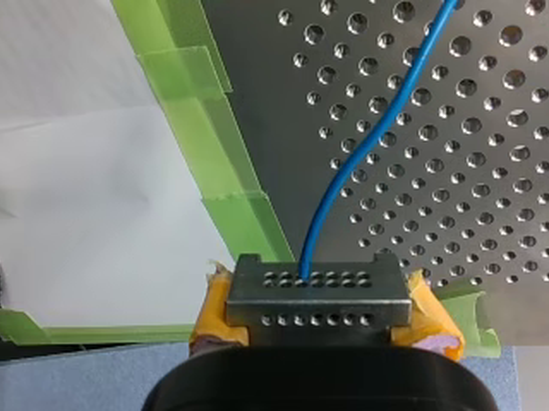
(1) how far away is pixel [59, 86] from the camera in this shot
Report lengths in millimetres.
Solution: 297mm from the camera.
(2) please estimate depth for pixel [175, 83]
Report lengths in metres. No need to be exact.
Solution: Estimated at 0.27m.
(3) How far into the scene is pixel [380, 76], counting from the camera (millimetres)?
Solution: Maybe 238mm.
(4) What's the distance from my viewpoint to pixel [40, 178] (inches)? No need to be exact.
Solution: That's 14in.
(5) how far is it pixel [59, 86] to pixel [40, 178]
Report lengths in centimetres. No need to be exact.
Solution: It's about 8cm.
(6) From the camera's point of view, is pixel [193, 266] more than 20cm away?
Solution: Yes
